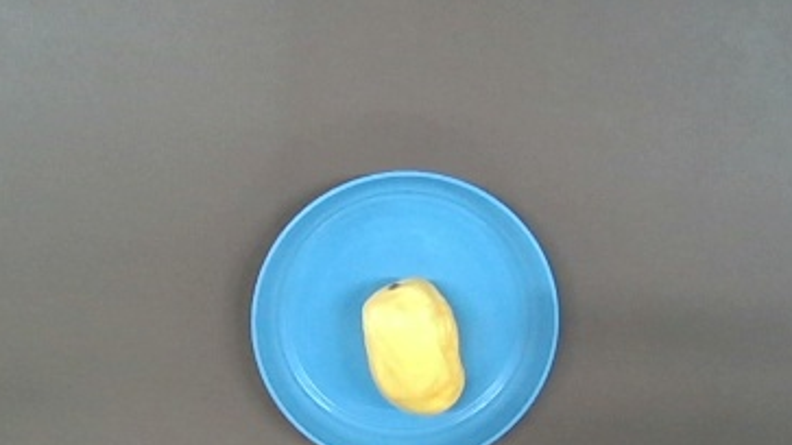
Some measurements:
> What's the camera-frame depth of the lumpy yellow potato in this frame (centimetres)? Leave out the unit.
51.8
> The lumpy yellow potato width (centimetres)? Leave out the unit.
5.9
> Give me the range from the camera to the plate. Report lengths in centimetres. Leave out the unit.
54.5
